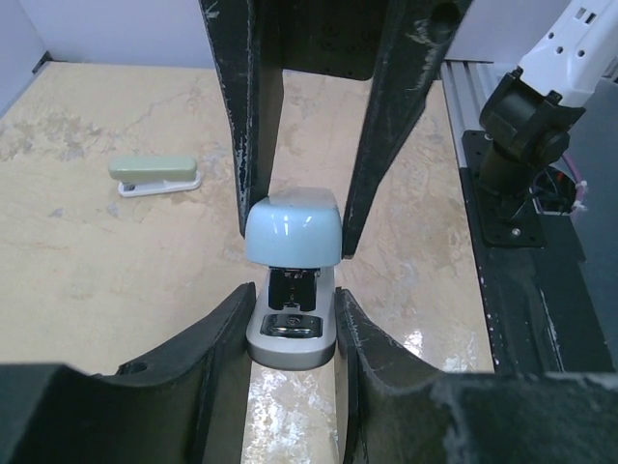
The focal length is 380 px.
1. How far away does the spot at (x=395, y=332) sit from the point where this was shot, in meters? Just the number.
0.39
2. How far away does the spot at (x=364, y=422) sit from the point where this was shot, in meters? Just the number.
0.07
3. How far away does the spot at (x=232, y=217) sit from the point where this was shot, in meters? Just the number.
0.47
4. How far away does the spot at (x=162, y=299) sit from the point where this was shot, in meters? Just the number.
0.41
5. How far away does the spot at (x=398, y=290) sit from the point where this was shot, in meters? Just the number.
0.42
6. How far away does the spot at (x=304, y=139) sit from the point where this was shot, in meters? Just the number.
0.56
